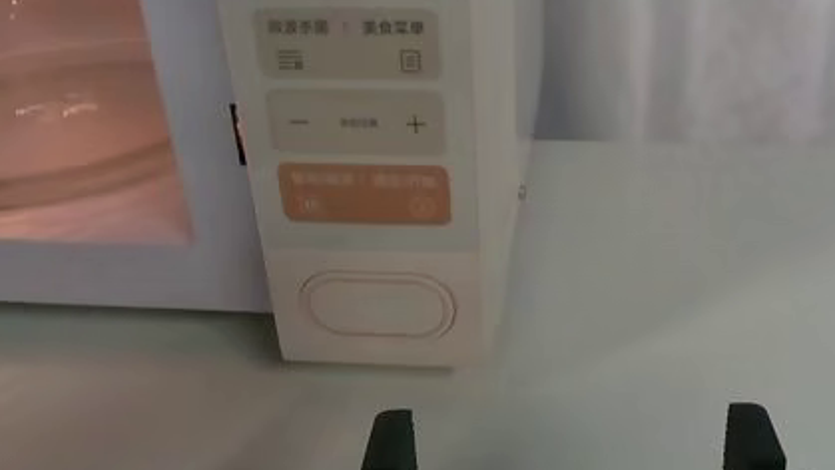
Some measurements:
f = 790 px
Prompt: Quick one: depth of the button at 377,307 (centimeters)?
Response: Roughly 29 centimeters

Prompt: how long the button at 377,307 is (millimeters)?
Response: Roughly 57 millimeters

